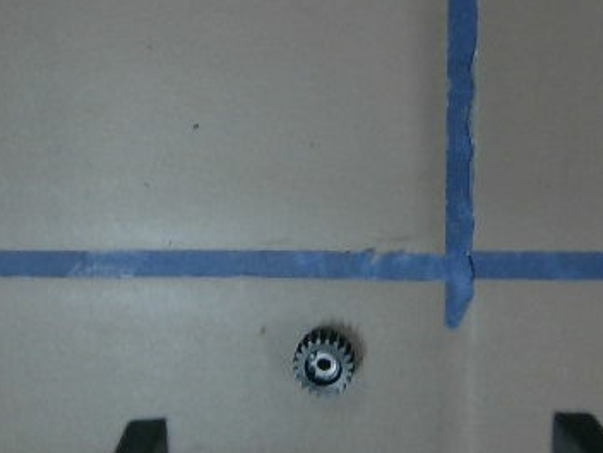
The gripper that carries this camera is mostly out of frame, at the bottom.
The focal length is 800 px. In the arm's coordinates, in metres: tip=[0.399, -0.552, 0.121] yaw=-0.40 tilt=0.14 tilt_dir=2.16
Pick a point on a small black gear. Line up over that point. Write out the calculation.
Small black gear: pixel (322, 354)
Where the gripper would land: (375, 310)
Gap right in the picture: about -0.019 m
Gap up in the picture: about -0.014 m
Picture right, in the arm's axes = (cos(yaw), sin(yaw)) = (cos(-0.40), sin(-0.40)) = (0.921, -0.389)
Picture up, in the arm's axes = (-sin(yaw), cos(yaw)) = (0.389, 0.921)
Move = gap right * picture right + gap up * picture up = -0.019 * (0.921, -0.389) + (-0.014) * (0.389, 0.921) = (-0.023, -0.006) m
Target = tip + move = (0.399, -0.552) + (-0.023, -0.006) = (0.376, -0.558) m
Distance to move = sqrt((-0.023)^2 + (-0.006)^2) = 0.024 m
Lined up to begin with (within 0.02 m)? 0.024 >= 0.02, so no
